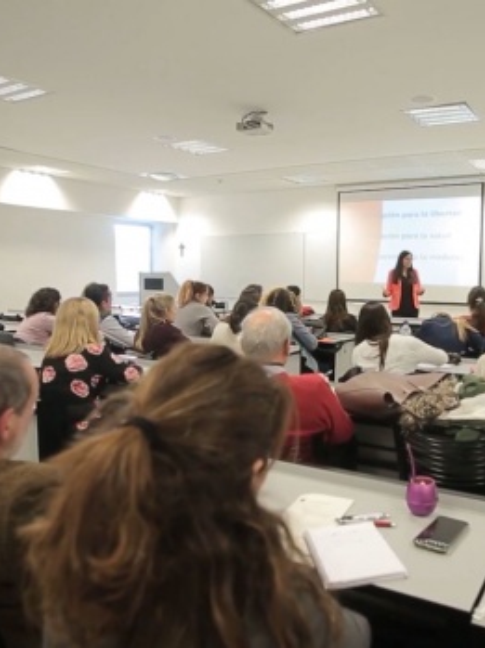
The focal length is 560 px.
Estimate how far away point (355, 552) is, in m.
1.400
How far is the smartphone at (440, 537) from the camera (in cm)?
152.0
